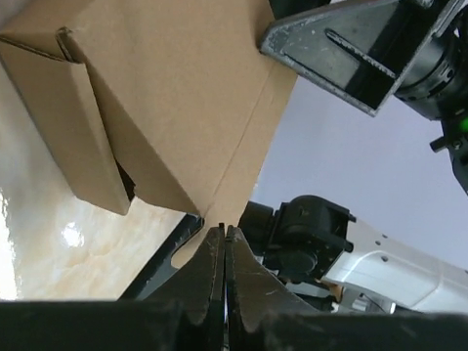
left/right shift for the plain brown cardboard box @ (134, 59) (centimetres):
2.9 left
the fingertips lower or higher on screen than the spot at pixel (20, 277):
higher
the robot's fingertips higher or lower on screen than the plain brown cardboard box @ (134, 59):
lower
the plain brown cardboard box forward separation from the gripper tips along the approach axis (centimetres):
2.7
